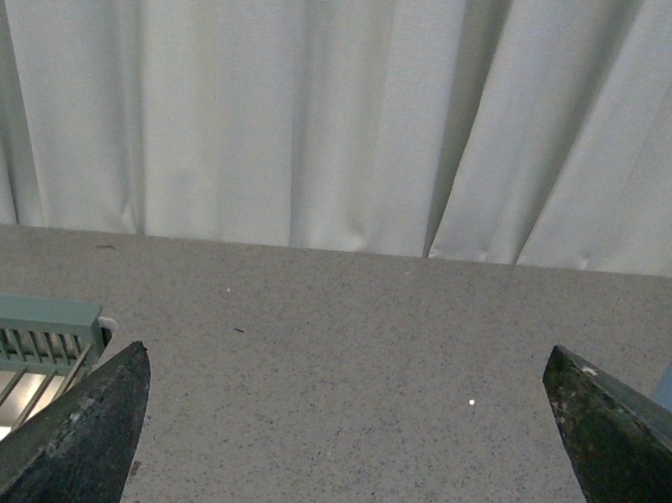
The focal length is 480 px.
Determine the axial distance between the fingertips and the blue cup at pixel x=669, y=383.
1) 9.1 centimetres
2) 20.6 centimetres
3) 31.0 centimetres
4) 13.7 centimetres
2

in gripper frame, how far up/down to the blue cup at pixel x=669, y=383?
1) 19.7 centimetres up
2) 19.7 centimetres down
2

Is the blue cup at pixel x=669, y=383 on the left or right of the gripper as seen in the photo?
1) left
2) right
2

